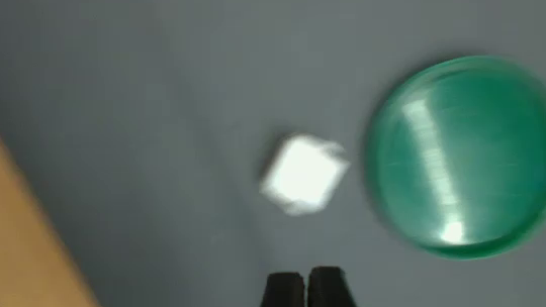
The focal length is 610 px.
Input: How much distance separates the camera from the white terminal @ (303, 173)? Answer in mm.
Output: 240 mm, roughly.
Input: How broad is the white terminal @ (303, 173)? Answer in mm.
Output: Around 29 mm, I'd say.
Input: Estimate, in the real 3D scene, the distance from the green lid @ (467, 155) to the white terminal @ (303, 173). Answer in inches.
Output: That's roughly 2.8 in.
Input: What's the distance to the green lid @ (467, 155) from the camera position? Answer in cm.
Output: It's about 25.6 cm away.
